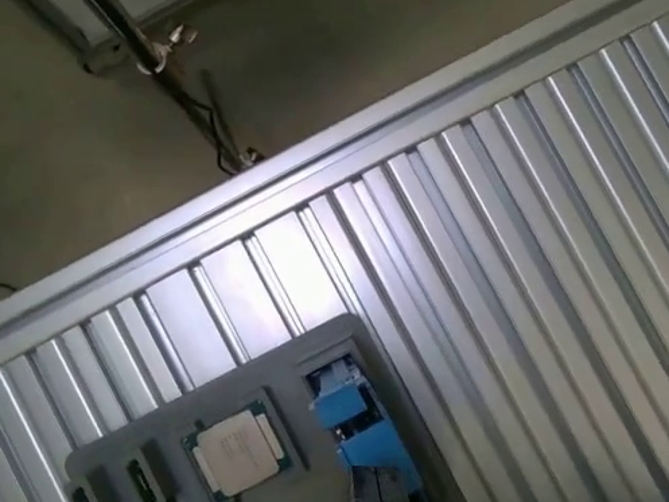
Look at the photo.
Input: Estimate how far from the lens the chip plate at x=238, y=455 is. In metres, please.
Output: Around 0.300 m.
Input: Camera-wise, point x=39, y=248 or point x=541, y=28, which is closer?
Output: Point x=541, y=28.
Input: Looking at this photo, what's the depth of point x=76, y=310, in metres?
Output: Around 0.335 m.
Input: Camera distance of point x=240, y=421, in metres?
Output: Around 0.304 m.
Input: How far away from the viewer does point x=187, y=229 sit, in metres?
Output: Around 0.344 m.
